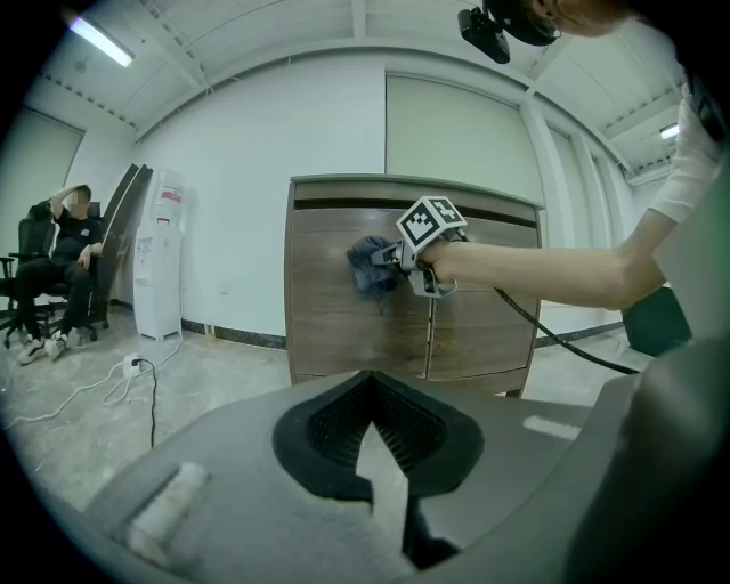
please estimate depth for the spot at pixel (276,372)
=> 730 mm
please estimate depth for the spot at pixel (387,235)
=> 409 mm
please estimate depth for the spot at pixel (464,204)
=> 394 mm
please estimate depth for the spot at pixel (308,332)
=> 424 mm
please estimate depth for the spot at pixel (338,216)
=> 406 mm
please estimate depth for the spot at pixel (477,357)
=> 415 mm
